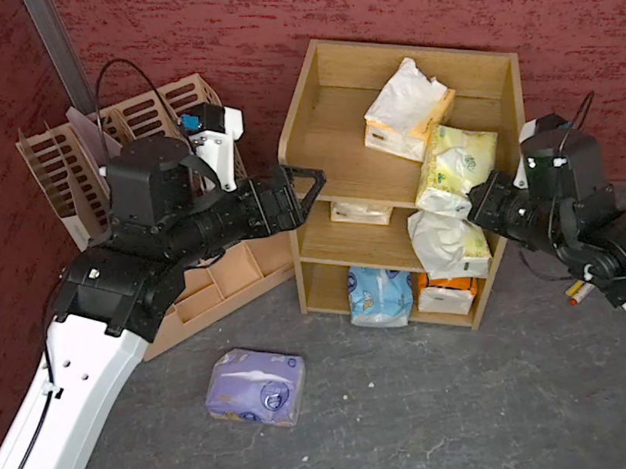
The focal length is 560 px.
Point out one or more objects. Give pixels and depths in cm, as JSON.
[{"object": "small beige tissue box", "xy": [342, 213], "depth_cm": 91.8}, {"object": "purple tissue pack", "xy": [262, 386], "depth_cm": 86.3}, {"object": "blue tissue pack", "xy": [377, 297], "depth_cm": 96.9}, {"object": "wooden slotted desk organizer", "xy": [206, 284], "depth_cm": 98.2}, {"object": "lavender paper folder", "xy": [100, 146], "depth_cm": 95.0}]
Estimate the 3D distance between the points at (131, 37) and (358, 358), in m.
0.70
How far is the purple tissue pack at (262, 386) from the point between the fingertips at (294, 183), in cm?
36.6
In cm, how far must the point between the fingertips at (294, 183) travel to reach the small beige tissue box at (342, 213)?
26.1
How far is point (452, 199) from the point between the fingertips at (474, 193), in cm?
2.9
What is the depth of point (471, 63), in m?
0.87
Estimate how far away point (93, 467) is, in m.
0.85
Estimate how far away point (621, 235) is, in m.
0.47
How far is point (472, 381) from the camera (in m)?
0.94
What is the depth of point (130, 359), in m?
0.45
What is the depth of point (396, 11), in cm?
95.3
